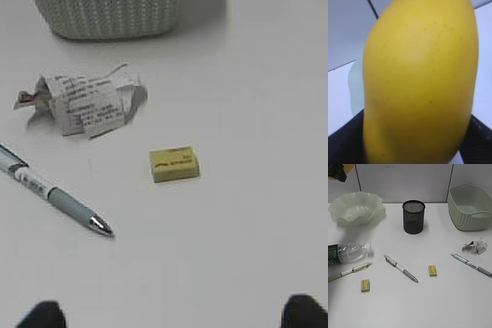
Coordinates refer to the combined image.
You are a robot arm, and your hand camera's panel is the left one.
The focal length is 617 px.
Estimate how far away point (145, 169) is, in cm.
45.0
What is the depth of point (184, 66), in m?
0.52
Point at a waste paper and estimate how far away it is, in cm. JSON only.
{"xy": [82, 102], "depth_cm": 45.5}
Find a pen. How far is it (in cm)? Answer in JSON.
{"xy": [37, 183], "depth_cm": 43.3}
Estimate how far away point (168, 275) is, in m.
0.39
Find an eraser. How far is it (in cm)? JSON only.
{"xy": [174, 166], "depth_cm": 43.8}
